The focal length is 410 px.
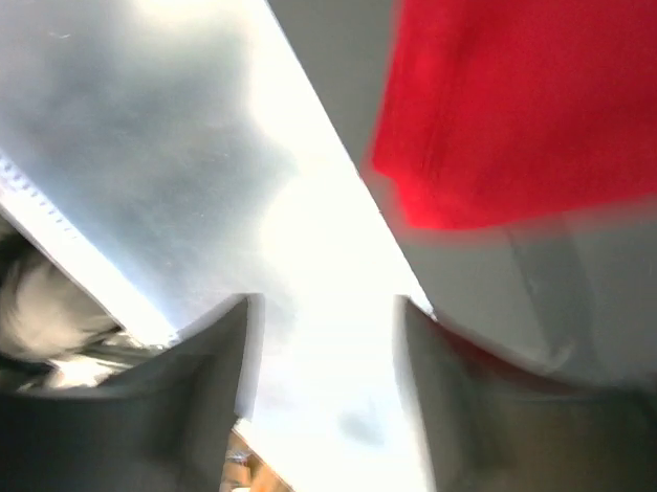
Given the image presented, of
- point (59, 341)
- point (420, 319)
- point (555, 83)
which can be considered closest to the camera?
point (420, 319)

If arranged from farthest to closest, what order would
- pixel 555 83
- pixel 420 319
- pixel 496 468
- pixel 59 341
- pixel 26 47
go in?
pixel 59 341 → pixel 26 47 → pixel 555 83 → pixel 420 319 → pixel 496 468

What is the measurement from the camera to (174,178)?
28.4cm

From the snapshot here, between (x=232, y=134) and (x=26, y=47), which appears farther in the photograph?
(x=26, y=47)

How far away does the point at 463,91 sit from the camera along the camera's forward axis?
0.528ft

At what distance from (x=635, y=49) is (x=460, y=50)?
0.180ft

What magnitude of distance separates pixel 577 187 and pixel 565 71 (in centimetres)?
4.7

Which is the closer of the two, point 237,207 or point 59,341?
point 237,207

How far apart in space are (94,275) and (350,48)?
1.376 feet

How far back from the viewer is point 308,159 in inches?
8.65

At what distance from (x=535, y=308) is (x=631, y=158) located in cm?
9.5

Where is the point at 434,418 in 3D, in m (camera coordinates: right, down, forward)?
(0.025, 0.040, 0.095)

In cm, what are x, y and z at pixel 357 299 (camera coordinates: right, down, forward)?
(2.0, 3.7, 28.3)

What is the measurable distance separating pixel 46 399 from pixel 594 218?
196 millimetres

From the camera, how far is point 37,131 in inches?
12.51

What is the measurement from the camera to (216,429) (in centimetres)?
9.5

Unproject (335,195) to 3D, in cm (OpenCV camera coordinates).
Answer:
(0.4, -2.8, 22.8)

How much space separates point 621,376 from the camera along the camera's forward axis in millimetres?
223

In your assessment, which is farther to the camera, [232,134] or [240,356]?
[232,134]

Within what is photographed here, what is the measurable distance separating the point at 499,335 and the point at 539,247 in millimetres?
73

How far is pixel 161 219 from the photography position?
0.328 meters

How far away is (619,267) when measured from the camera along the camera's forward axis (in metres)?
0.182

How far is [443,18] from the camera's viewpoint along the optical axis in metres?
0.148
